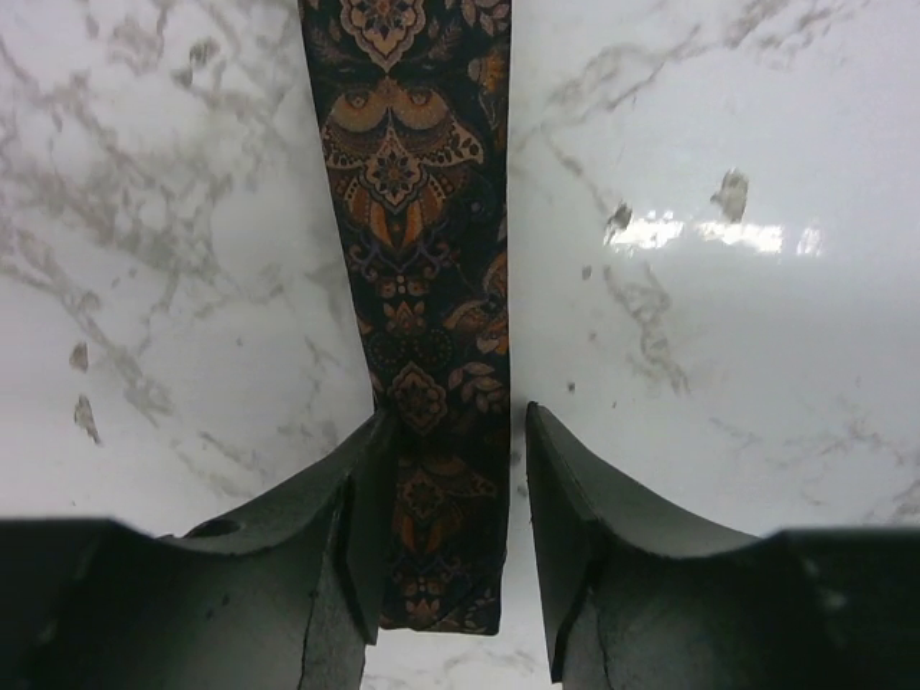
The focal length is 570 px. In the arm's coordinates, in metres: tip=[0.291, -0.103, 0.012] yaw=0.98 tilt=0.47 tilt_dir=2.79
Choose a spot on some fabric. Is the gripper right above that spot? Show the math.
Fabric: pixel (407, 72)
Spot straight below the gripper: (462, 417)
Error right in the image ~ -0.008 m
Error up in the image ~ 0.082 m
Image right, in the arm's axes = (cos(yaw), sin(yaw)) = (cos(0.98), sin(0.98)) = (0.557, 0.830)
Image up, in the arm's axes = (-sin(yaw), cos(yaw)) = (-0.830, 0.557)
Move = error right * image right + error up * image up = -0.008 * (0.557, 0.830) + 0.082 * (-0.830, 0.557) = (-0.073, 0.039) m
Goal = tip + move = (0.291, -0.103) + (-0.073, 0.039) = (0.218, -0.064) m
Length of the move = sqrt((-0.073)**2 + 0.039**2) = 0.083 m
Lined up (within 0.02 m)? 0.083 >= 0.02, so no
